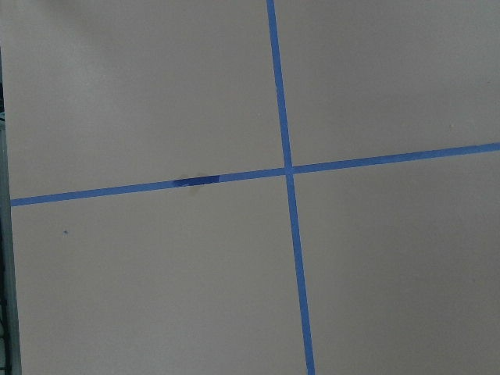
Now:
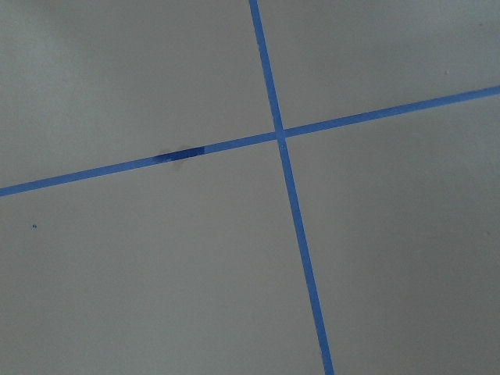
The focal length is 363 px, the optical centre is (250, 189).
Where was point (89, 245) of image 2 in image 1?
[111, 254]
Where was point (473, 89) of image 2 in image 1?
[474, 144]
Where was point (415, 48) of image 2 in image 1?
[423, 100]
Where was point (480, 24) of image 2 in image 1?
[489, 82]
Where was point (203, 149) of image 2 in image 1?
[218, 178]
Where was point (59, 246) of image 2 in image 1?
[85, 252]
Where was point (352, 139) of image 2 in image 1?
[355, 181]
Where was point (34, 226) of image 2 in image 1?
[65, 231]
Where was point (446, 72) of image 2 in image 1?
[450, 125]
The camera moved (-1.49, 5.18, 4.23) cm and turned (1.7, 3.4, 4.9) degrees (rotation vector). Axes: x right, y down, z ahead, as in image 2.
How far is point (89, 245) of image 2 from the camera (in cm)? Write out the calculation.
Same point in image 1: (111, 254)
Lens distortion: small
Corrected for the turn = (111, 254) rotated by (-1.7, -3.4, -4.9) degrees = (92, 280)
Disparity in y = 280 - 245 = 35 px
Pixels from centre = 280 - 189 = 91 px
Depth = (focal length · move down - pixels from centre · move ahead) / disparity = (363 · 5.18 - 91 · 4.23) / 35 = (1880.34 - 384.93) / 35 = 1495.41 / 35 = 42.7 cm
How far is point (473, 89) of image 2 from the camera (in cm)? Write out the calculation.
Same point in image 1: (474, 144)
Lens distortion: small
Corrected for the turn = (474, 144) rotated by (-1.7, -3.4, -4.9) degrees = (441, 139)
Disparity in y = 139 - 89 = 50 px
Pixels from centre = 139 - 189 = -50 px
Depth = (focal length · move down - pixels from centre · move ahead) / disparity = (363 · 5.18 - (-50) · 4.23) / 50 = (1880.34 - (-211.5)) / 50 = 2091.84 / 50 = 41.8 cm
